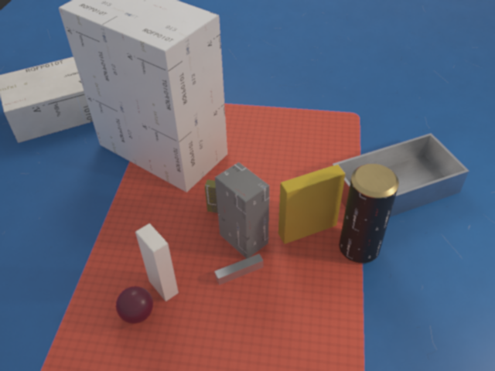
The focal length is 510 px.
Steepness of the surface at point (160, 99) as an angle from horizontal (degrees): 90
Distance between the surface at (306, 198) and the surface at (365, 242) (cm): 9
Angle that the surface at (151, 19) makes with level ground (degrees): 0
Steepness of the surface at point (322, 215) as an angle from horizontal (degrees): 90
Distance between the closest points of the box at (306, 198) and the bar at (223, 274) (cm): 4
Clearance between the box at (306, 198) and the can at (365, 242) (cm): 2
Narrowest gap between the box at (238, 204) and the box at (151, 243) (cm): 9
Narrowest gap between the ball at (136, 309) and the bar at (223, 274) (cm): 8
